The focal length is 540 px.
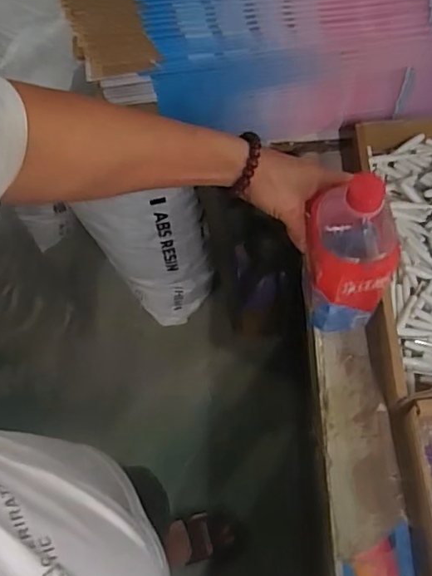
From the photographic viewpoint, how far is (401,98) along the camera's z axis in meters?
0.68

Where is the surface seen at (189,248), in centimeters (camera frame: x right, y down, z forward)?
(-5.1, -8.2, 118.4)

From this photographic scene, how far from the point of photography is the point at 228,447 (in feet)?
4.01

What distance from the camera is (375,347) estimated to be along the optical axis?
0.56 meters

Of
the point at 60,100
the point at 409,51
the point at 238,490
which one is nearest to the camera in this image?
the point at 60,100

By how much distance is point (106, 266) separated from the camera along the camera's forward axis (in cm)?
140.6

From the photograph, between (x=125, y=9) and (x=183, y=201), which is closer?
(x=125, y=9)

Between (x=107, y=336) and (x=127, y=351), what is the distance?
0.06m

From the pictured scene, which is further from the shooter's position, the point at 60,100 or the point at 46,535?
the point at 60,100

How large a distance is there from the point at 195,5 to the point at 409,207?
32.2cm

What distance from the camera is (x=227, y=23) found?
1.850 ft

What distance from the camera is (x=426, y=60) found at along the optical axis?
24.75 inches

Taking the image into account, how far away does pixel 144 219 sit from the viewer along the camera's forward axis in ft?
3.51

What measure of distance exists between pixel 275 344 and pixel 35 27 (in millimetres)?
815

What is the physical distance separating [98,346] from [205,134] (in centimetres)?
101.0

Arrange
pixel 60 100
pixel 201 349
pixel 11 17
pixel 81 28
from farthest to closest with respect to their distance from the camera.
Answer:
pixel 201 349 > pixel 11 17 > pixel 81 28 > pixel 60 100

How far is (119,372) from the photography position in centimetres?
138.4

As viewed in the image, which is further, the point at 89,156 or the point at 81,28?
the point at 81,28

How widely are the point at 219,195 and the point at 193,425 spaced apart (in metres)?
0.57

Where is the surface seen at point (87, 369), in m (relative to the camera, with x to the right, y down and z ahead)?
(-0.310, 0.204, 1.385)

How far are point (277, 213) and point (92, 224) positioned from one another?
68.1cm

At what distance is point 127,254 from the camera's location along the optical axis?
119.0 cm

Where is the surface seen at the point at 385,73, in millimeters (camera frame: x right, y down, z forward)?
(203, -254, 633)
